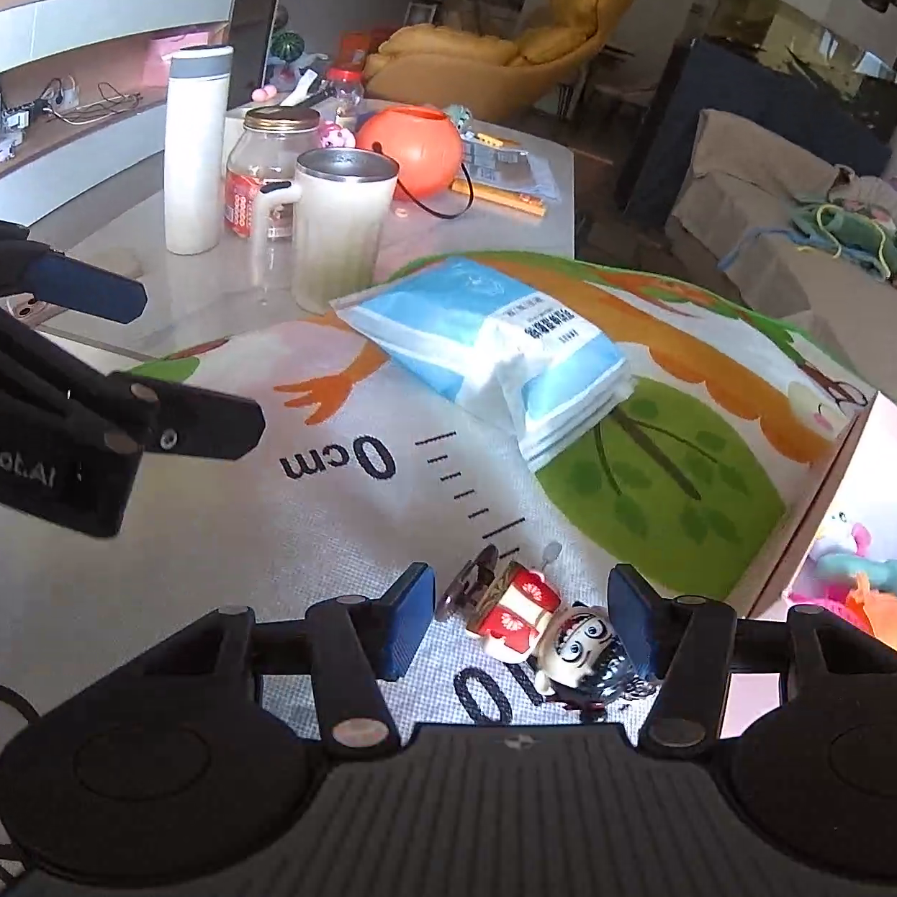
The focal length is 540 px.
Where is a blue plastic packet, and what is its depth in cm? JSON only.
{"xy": [489, 343], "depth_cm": 22.3}
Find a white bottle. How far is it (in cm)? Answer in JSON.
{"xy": [201, 70], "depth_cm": 33.9}
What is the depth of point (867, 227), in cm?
112.9
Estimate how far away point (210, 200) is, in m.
0.452
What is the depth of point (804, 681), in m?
0.064
